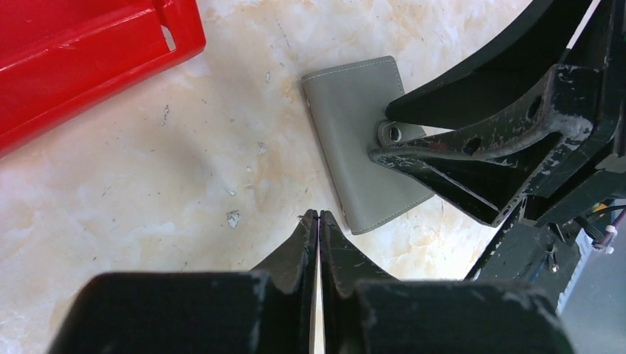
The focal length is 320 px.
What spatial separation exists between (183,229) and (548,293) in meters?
0.36

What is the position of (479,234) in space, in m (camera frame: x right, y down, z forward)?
(0.144, 0.052, 0.283)

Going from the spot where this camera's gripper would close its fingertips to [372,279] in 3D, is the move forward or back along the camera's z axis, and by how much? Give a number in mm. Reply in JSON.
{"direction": "back", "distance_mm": 73}

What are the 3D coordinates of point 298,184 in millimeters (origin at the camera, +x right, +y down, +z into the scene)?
(-12, 4, 196)

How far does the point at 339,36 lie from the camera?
0.711ft

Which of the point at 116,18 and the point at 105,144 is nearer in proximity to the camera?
the point at 116,18

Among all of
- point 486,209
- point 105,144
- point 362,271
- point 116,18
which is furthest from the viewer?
point 486,209

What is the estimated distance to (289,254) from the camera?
0.311 feet

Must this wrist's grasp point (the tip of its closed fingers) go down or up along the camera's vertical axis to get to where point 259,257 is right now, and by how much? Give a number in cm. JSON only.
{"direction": "down", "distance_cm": 2.7}

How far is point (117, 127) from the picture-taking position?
5.92 inches

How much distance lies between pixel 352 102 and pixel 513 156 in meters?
0.11

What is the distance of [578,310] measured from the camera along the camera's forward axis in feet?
1.17

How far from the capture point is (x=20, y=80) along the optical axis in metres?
0.10

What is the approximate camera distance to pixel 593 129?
3.44 inches

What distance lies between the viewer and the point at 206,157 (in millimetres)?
170

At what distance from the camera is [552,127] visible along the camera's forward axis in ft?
0.30

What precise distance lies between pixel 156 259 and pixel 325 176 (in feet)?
0.35

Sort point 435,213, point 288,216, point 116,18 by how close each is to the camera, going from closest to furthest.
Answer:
point 116,18, point 288,216, point 435,213

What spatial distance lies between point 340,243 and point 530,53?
0.12 meters

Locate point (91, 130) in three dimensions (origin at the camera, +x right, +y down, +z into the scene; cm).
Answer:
(-10.4, -2.2, 14.5)

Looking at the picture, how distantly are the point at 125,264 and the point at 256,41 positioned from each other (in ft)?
0.45

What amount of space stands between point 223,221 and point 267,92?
79 millimetres

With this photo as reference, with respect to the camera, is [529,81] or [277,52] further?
[277,52]

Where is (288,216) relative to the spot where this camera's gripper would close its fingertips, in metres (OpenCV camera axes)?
(-0.018, 0.004, 0.043)

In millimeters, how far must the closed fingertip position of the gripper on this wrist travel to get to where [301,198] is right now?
49

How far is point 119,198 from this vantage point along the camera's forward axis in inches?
5.88
